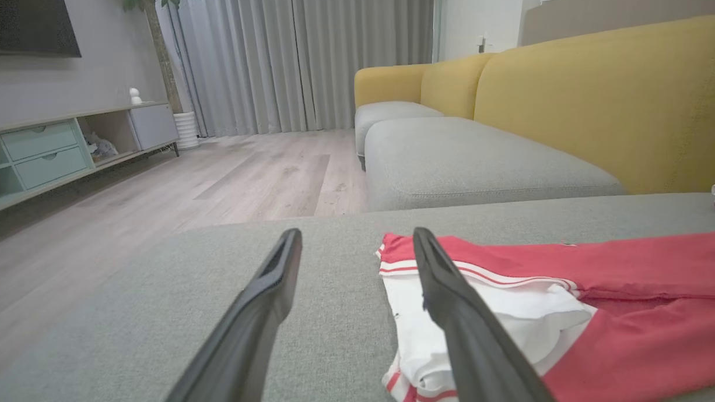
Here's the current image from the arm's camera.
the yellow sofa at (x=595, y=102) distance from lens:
76cm
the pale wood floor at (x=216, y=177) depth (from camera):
195cm
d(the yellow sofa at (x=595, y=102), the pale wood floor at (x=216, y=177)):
201cm
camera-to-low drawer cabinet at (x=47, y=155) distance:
146cm
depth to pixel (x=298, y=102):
355cm
